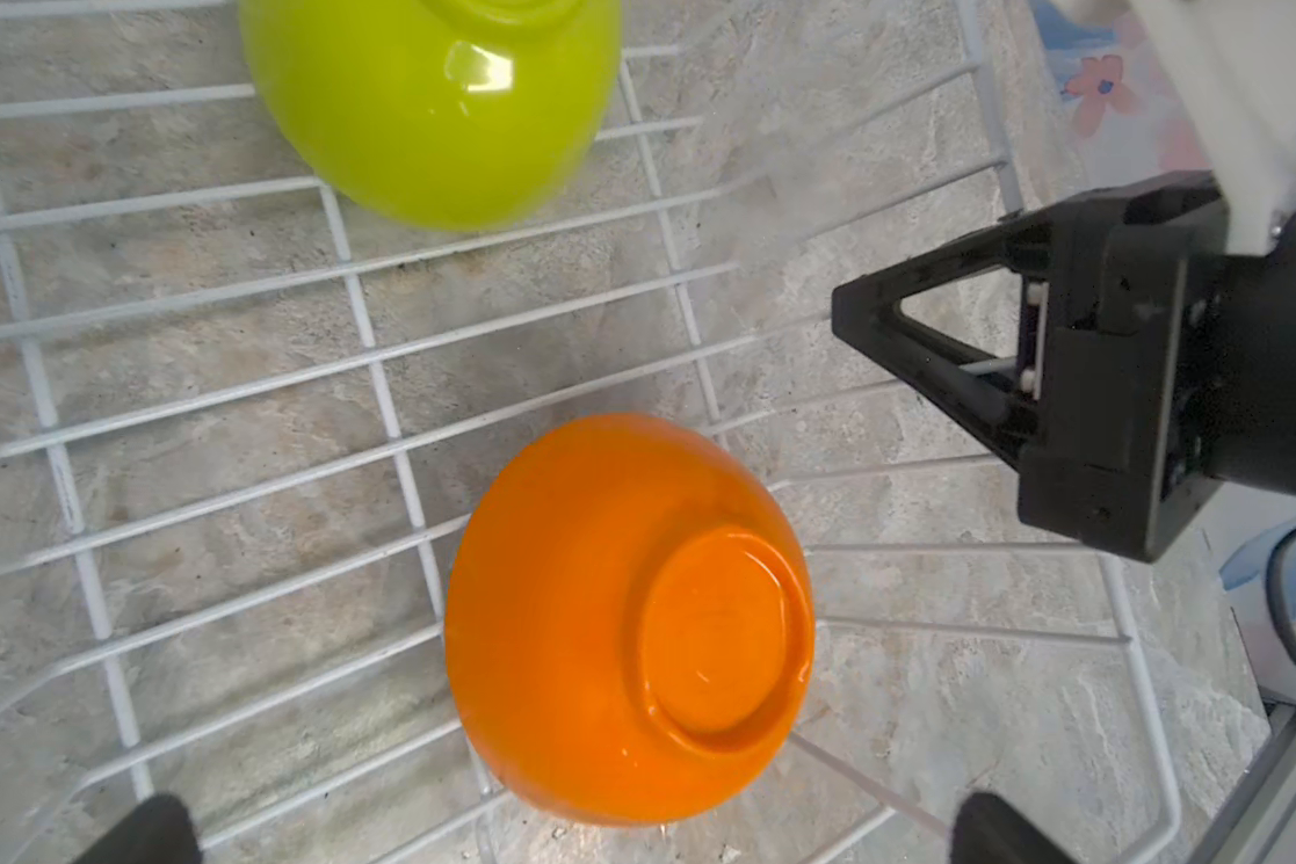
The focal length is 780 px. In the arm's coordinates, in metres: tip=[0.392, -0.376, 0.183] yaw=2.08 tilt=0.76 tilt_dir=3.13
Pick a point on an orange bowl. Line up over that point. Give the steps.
Orange bowl: pixel (627, 600)
Spot straight below the gripper: (333, 657)
Error right in the image ≈ 0.041 m
Error up in the image ≈ 0.021 m
Image right, in the arm's axes = (cos(yaw), sin(yaw)) = (cos(2.08), sin(2.08)) = (-0.487, 0.873)
Image up, in the arm's axes = (-sin(yaw), cos(yaw)) = (-0.873, -0.487)
Move = error right * image right + error up * image up = 0.041 * (-0.487, 0.873) + 0.021 * (-0.873, -0.487) = (-0.038, 0.026) m
Target = tip + move = (0.392, -0.376) + (-0.038, 0.026) = (0.354, -0.350) m
Length of the move = sqrt((-0.038)^2 + 0.026^2) = 0.046 m
Lined up to begin with (within 0.02 m)? 0.046 >= 0.02, so no
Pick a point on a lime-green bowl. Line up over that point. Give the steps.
Lime-green bowl: pixel (433, 1)
Spot straight below the gripper: (333, 657)
Error right in the image ≈ -0.004 m
Error up in the image ≈ 0.141 m
Image right, in the arm's axes = (cos(yaw), sin(yaw)) = (cos(2.08), sin(2.08)) = (-0.487, 0.873)
Image up, in the arm's axes = (-sin(yaw), cos(yaw)) = (-0.873, -0.487)
Move = error right * image right + error up * image up = -0.004 * (-0.487, 0.873) + 0.141 * (-0.873, -0.487) = (-0.121, -0.072) m
Target = tip + move = (0.392, -0.376) + (-0.121, -0.072) = (0.271, -0.448) m
Length of the move = sqrt((-0.121)^2 + (-0.072)^2) = 0.141 m
Lined up to begin with (within 0.02 m)? 0.141 >= 0.02, so no
